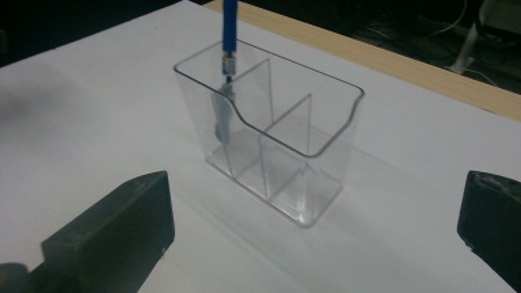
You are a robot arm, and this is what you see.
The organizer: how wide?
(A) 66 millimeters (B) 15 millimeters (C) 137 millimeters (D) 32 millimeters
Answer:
C
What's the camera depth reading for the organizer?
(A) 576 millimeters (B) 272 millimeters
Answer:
B
